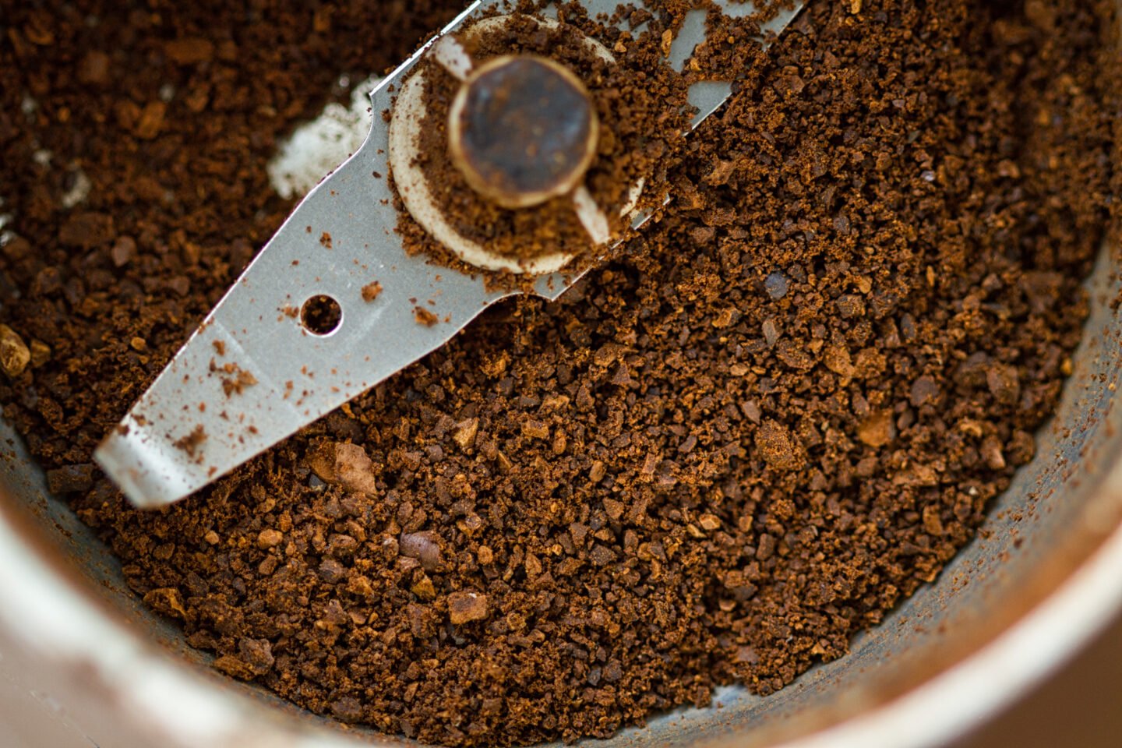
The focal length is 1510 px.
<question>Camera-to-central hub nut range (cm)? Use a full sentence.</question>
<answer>The camera's distance to the central hub nut comes out to 8.8 centimeters.</answer>
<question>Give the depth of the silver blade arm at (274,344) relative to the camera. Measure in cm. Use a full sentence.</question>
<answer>The silver blade arm at (274,344) is at a depth of 9.4 centimeters.</answer>
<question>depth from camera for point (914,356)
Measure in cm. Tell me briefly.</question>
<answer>Looking through the camera, point (914,356) is about 10.0 centimeters away.</answer>
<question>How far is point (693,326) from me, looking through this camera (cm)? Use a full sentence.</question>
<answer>In this image, the depth of point (693,326) is roughly 9.9 centimeters.</answer>
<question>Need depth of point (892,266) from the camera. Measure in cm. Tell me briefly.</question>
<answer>Along the camera's viewing axis, point (892,266) is 9.9 centimeters out.</answer>
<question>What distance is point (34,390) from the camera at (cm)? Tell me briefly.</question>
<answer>Point (34,390) sits 10.0 centimeters from the camera.</answer>
